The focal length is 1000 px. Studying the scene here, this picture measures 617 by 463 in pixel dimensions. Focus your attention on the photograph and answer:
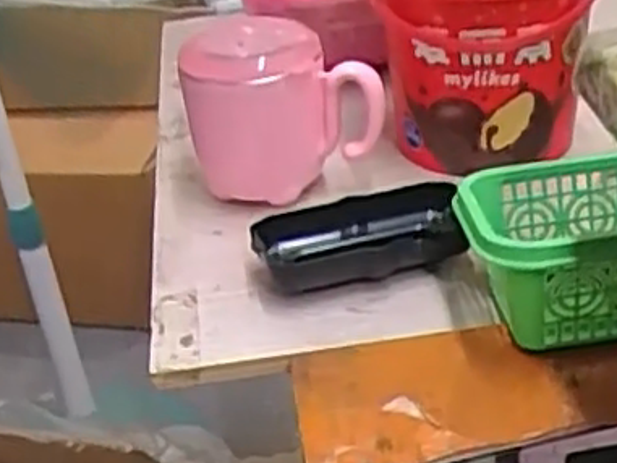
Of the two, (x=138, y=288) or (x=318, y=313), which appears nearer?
(x=318, y=313)

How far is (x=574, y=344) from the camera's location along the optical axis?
0.432 m

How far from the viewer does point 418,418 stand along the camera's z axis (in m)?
0.407

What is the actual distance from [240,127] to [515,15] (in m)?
0.158

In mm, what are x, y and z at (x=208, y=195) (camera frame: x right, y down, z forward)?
(-59, -21, 592)

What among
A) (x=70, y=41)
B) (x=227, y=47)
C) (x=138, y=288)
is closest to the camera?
(x=227, y=47)

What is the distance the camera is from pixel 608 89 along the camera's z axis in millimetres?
364

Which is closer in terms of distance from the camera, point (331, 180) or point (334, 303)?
point (334, 303)

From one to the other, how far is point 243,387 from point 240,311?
1.065 meters

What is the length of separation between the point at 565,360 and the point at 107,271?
1.336 metres

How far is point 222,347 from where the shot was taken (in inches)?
18.26

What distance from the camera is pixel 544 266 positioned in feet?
1.306

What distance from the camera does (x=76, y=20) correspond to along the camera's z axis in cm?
122.7

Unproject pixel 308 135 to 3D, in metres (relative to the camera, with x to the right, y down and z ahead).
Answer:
(0.000, -0.054, 0.558)

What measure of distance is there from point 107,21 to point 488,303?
0.829m

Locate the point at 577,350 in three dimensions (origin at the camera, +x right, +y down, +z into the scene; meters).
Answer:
(0.115, 0.051, 0.426)

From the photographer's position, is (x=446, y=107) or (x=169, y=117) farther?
(x=169, y=117)

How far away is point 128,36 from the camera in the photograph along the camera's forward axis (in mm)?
1164

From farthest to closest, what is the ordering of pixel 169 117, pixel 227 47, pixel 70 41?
pixel 70 41
pixel 169 117
pixel 227 47

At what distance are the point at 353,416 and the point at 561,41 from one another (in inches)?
9.62

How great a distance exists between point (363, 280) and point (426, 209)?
0.186 feet

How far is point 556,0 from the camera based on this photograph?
0.519 meters

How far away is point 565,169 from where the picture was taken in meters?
0.477
